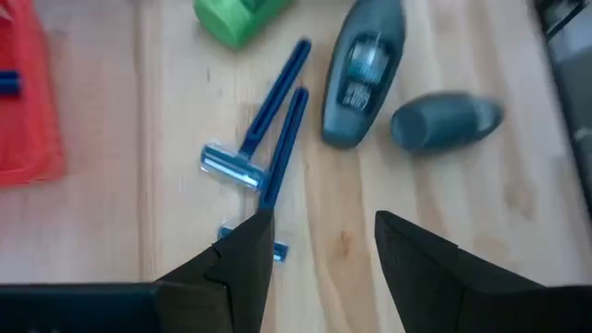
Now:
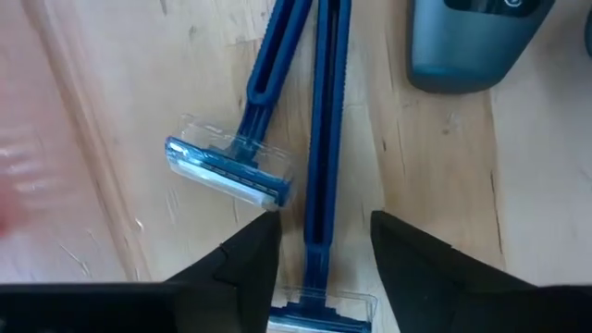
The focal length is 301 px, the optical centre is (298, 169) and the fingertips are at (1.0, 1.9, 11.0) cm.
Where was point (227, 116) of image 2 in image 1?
[231, 140]
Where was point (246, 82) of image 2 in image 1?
[246, 127]
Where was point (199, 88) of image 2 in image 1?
[217, 120]
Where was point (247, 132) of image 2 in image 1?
[243, 153]
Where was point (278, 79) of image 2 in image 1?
[264, 129]
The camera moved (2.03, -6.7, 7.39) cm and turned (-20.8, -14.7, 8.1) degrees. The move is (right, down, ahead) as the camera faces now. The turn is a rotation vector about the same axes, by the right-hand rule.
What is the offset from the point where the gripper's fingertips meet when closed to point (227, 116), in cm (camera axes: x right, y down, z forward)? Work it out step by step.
In image 1: (231, 140)
Lens distortion: small
Corrected for the turn = (231, 140) rotated by (20.8, 14.7, -8.1) degrees = (295, 28)
Parallax in y = 28 - 116 = -88 px
Pixels from centre = 28 - 169 = -141 px
Depth = (focal length * move down - pixels from centre * move ahead) / parallax = (301 * (-6.7) - (-141) * 7.39) / (-88) = (-2016.7 - (-1041.99)) / (-88) = -974.71 / (-88) = 11.1 cm
Right of the camera = (x - centre x) * depth / focal length = (227 - 298) * 11.1 / 301 = -2.6 cm
Down from the camera = (y - centre y) * depth / focal length = (116 - 169) * 11.1 / 301 = -2.0 cm
Offset = (right, down, depth) - fingertips = (-2.6, -2.0, 11.1) - (1.0, 1.9, 11.0) = (-3.6, -3.9, 0.1) cm
Between the fingers? no
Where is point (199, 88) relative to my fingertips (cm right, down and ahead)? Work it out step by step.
In image 1: (217, 120)
Lens distortion: small
Corrected for the turn = (217, 120) rotated by (20.8, 14.7, -8.1) degrees = (277, 8)
Parallax in y = 8 - 88 = -80 px
Pixels from centre = 8 - 169 = -161 px
Depth = (focal length * move down - pixels from centre * move ahead) / parallax = (301 * (-6.7) - (-161) * 7.39) / (-80) = (-2016.7 - (-1189.79)) / (-80) = -826.91 / (-80) = 10.3 cm
Right of the camera = (x - centre x) * depth / focal length = (199 - 298) * 10.3 / 301 = -3.4 cm
Down from the camera = (y - centre y) * depth / focal length = (88 - 169) * 10.3 / 301 = -2.8 cm
Offset = (right, down, depth) - fingertips = (-3.4, -2.8, 10.3) - (1.0, 1.9, 11.0) = (-4.4, -4.7, -0.7) cm
Between the fingers? no
